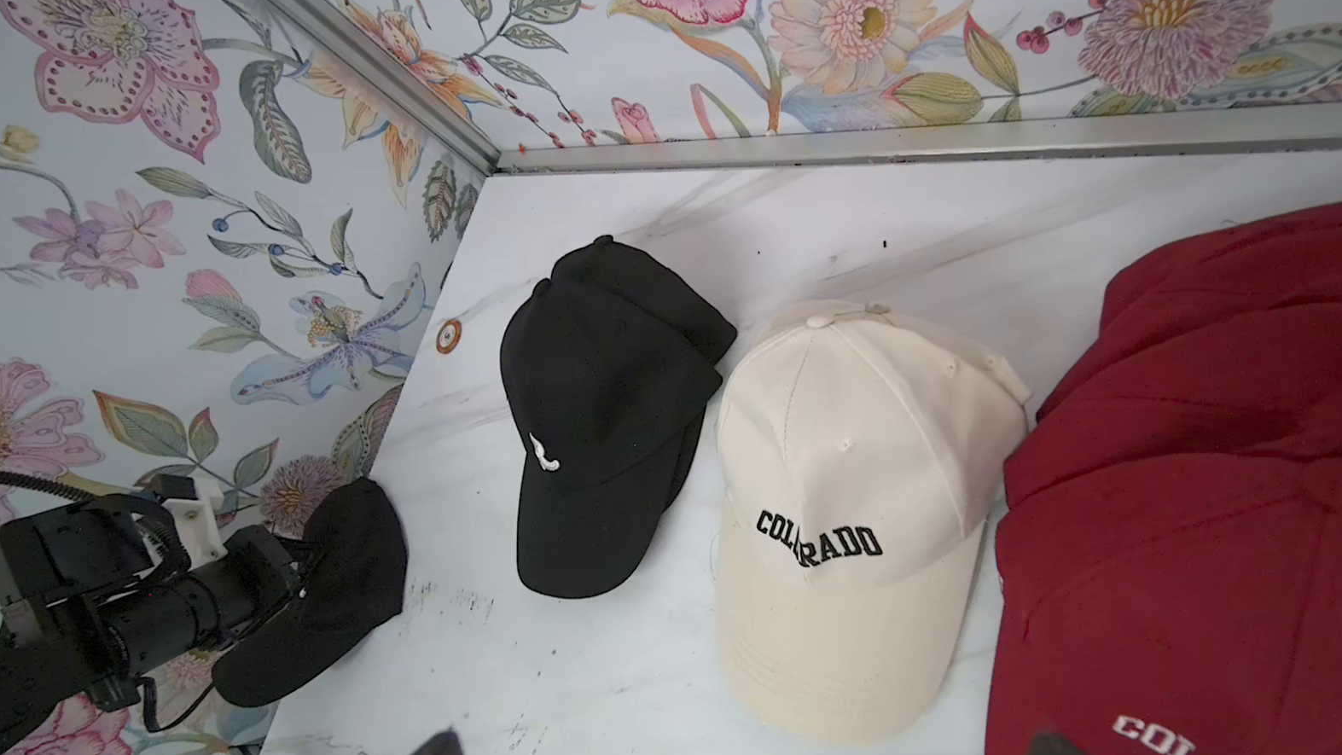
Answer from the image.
Looking at the picture, what's the actual width of the black cap at (618,344)? Tell me briefly.
Probably around 151 millimeters.
Need to know how long the black cap at (618,344) is before moving on. Tell me briefly.
Around 265 millimeters long.
